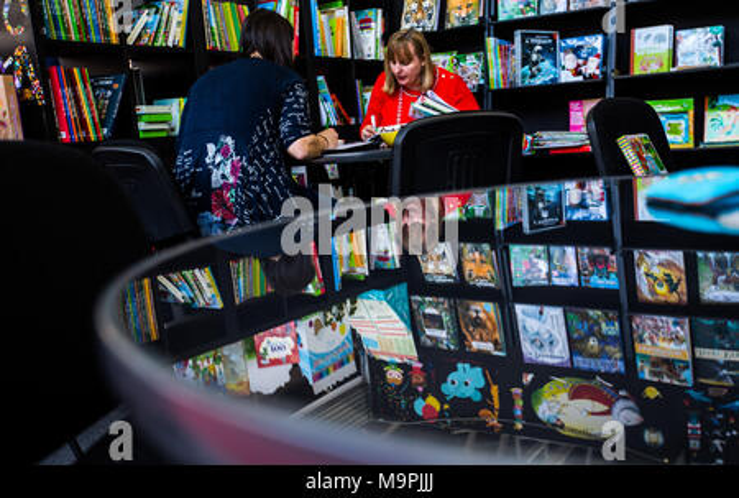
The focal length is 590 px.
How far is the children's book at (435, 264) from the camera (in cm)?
65.3
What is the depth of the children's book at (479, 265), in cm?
63.9
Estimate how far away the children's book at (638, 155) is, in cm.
177.7
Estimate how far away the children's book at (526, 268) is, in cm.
63.2
